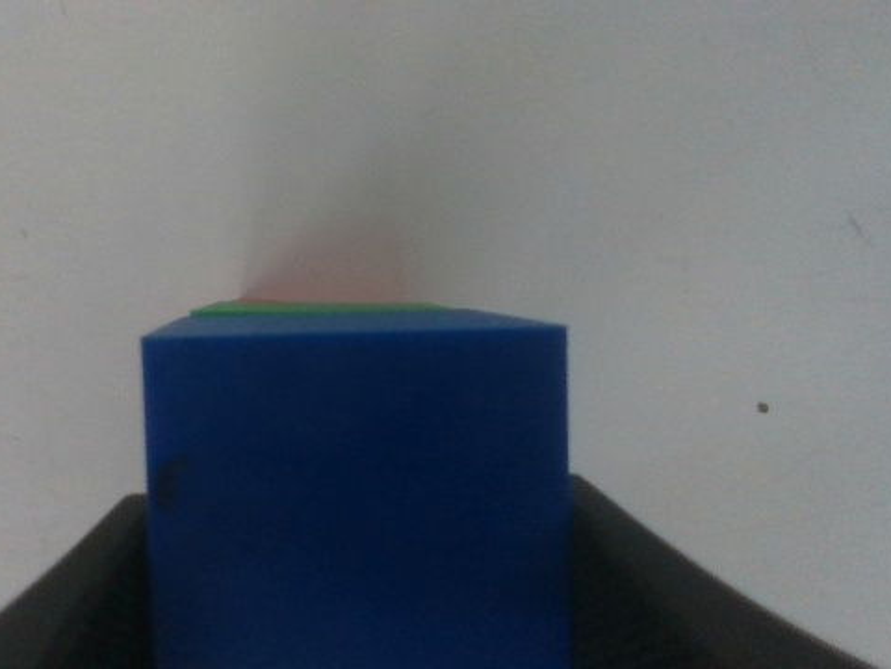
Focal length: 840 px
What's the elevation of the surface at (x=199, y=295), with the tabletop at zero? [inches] 0.0 in
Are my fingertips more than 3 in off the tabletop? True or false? true
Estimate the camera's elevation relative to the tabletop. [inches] 9.9 in
